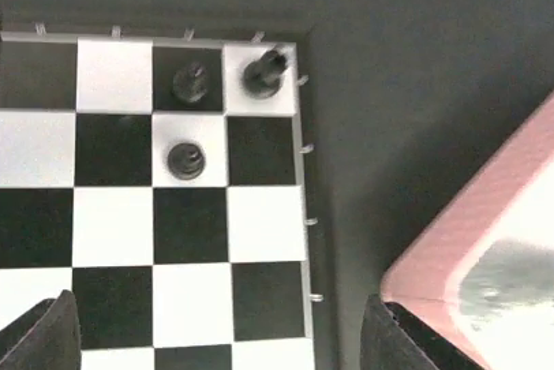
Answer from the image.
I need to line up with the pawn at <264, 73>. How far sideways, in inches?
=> Right: 0.6 in.
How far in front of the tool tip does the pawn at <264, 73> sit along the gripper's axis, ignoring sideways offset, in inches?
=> 5.5 in.
